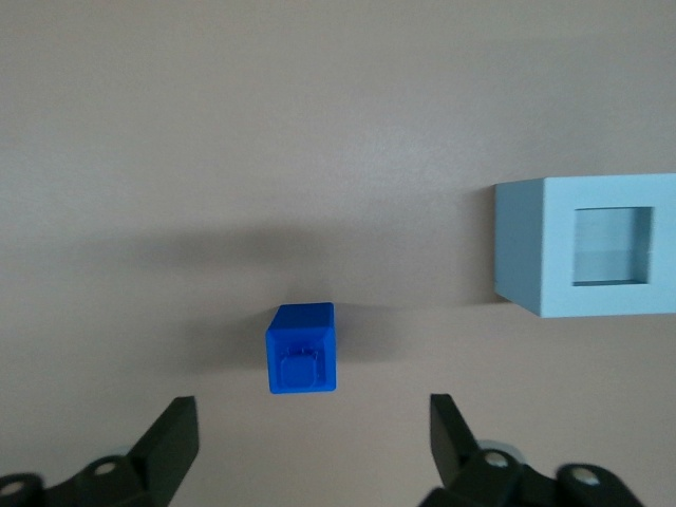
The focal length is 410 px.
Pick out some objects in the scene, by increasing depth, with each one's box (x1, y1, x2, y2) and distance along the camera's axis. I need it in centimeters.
1. blue block: [494, 173, 676, 317], 25.5 cm
2. blue block: [266, 302, 337, 394], 26.6 cm

